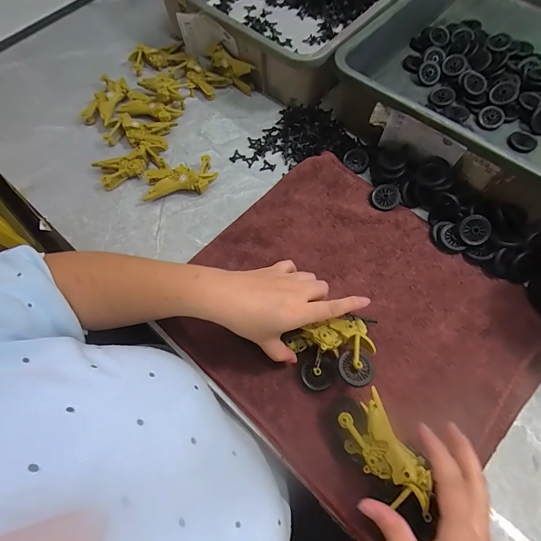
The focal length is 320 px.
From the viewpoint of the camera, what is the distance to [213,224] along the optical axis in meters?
0.45

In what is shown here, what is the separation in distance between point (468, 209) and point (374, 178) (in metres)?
0.13

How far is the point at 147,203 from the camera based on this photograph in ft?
1.54

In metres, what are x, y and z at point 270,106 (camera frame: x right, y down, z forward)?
(0.000, -0.276, 0.545)

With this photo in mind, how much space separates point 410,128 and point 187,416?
1.423 ft

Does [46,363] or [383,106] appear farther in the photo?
[383,106]

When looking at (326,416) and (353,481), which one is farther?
(326,416)

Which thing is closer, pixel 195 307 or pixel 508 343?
pixel 195 307

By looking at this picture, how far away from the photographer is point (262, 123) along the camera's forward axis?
0.53m

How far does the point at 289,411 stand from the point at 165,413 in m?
0.15

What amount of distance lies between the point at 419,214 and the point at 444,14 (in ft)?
1.53

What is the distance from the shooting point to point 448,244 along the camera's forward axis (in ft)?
1.38

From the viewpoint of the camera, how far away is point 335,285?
16.21 inches

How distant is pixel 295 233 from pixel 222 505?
1.014 ft

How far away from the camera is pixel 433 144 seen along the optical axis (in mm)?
429

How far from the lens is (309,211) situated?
448mm

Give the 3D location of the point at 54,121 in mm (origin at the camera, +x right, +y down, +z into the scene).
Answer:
(-377, -260, 565)

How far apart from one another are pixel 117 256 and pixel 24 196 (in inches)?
10.76

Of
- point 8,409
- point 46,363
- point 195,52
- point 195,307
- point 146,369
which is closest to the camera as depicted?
point 8,409

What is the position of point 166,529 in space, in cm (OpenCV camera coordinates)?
(-6.2, 15.6, 19.5)

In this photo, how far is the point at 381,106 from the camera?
0.43 meters

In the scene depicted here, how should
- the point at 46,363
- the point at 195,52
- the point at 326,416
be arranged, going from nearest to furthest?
the point at 46,363, the point at 326,416, the point at 195,52

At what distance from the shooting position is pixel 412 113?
403 mm
